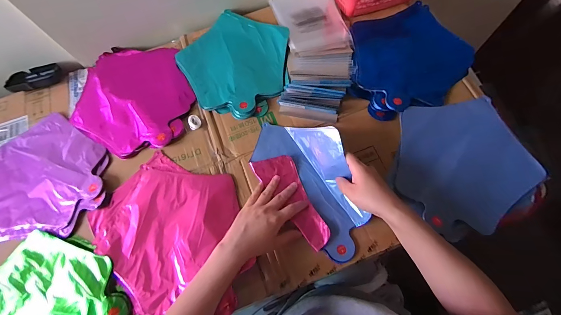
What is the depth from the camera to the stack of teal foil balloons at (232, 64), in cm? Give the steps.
Edges: (175, 61), (285, 61)
True size parallel to the image plane ~ 22.8 cm
Size in the image = 285 - 175 = 110 px
Focal length ~ 280 px
Distance from the camera = focal length * true size / size in the image = 280 * 22.8 / 110 = 58.0 cm
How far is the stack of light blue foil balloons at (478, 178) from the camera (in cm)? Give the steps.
Edges: (402, 113), (494, 231)
True size parallel to the image plane ~ 26.5 cm
Size in the image = sqrt((494 - 402)**2 + (231 - 113)**2) = 150 px
Distance from the camera = focal length * true size / size in the image = 280 * 26.5 / 150 = 49.5 cm
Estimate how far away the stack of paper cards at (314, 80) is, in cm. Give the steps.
Edges: (332, 49), (332, 123)
True size parallel to the image plane ~ 14.4 cm
Size in the image = 123 - 49 = 74 px
Distance from the camera = focal length * true size / size in the image = 280 * 14.4 / 74 = 54.5 cm
